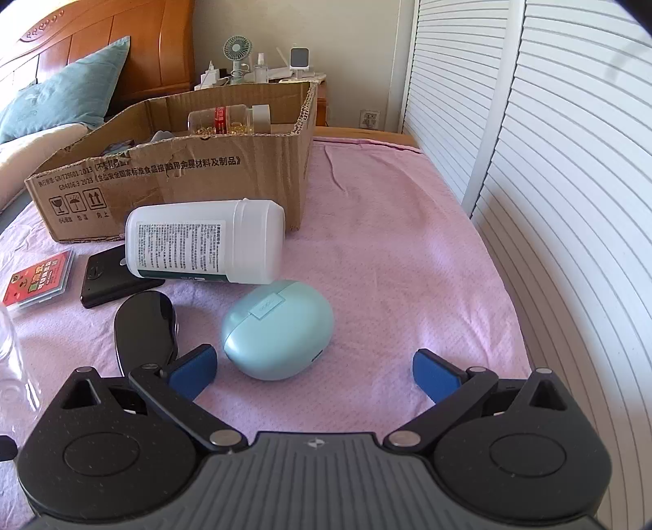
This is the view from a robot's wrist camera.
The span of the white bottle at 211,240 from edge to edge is 4.1 cm.
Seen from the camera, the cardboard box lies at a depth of 18.3 cm.
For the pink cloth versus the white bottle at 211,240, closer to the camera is the white bottle.
